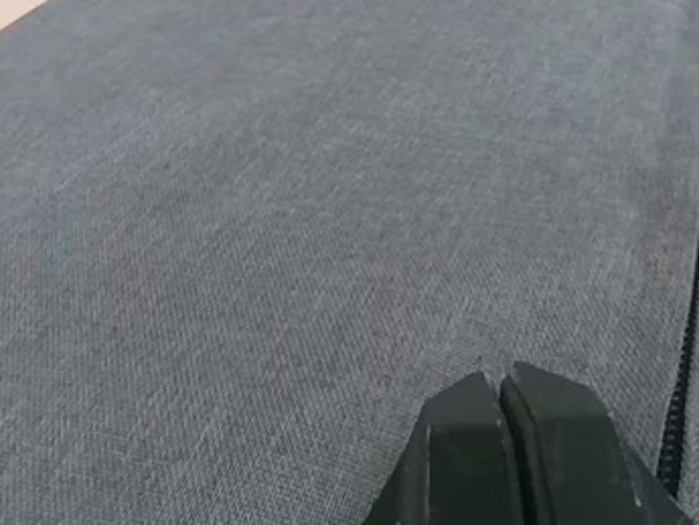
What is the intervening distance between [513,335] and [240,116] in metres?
0.080

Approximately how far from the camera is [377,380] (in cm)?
10.3

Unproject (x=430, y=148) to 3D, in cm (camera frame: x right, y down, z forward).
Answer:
(1.5, -2.0, 14.5)

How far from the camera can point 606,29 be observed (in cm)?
17.9

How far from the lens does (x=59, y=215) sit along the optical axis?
141 mm

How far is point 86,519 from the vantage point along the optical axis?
0.305 feet

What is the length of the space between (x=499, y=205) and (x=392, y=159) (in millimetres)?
24

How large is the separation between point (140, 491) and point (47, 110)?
108mm

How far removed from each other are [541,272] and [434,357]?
2.2 cm

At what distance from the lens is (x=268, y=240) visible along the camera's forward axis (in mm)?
129

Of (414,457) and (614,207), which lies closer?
(414,457)

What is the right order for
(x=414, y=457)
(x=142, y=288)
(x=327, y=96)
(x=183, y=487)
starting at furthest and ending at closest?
(x=327, y=96) → (x=142, y=288) → (x=183, y=487) → (x=414, y=457)

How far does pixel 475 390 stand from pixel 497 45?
114mm

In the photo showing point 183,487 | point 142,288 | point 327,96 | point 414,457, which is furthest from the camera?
point 327,96

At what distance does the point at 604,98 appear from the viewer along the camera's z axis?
0.509 ft

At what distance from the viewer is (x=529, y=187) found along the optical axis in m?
0.133

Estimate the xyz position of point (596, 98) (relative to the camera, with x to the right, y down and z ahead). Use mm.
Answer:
(49, -32, 156)

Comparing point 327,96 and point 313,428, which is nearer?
point 313,428

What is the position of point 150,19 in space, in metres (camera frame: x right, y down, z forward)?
(-0.049, -0.060, 0.210)

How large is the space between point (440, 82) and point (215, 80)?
4.8cm

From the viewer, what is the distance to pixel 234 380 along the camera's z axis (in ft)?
0.349

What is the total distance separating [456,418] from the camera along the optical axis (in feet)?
0.245

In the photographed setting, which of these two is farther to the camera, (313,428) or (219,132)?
(219,132)
